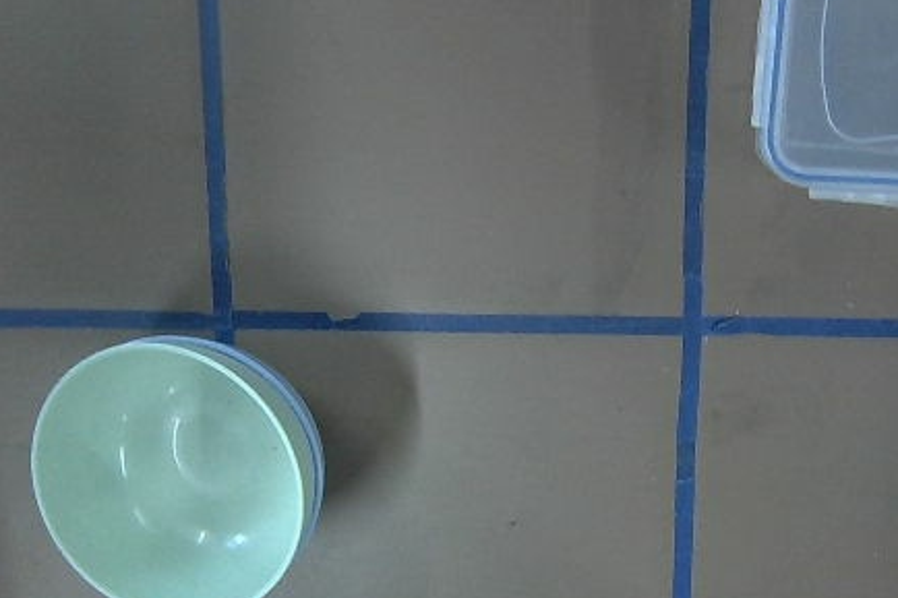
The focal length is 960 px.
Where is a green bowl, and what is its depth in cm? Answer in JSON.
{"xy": [174, 452], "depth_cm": 50.1}
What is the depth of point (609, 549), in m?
0.526
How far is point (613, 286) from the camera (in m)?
0.499
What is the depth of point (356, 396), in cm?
51.0
